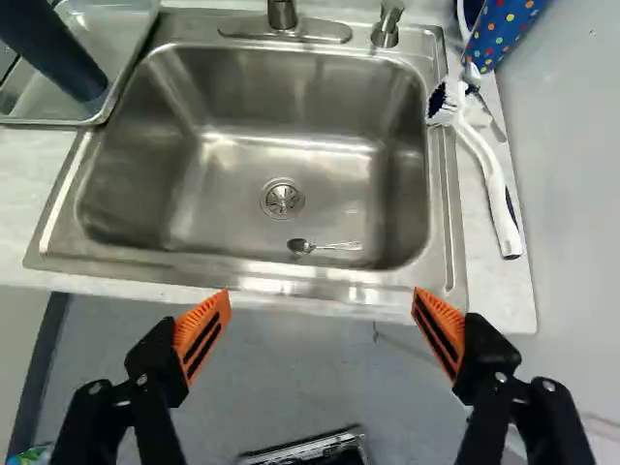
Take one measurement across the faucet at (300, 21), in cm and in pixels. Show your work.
Real span ≈ 20.3 cm
Opposite edges: (238, 17), (347, 25)
Apparent span = sqrt((347 - 238)^2 + (25 - 17)^2) = 109 px
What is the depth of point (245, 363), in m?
1.04
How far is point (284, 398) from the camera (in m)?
1.01
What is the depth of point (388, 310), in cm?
32.0
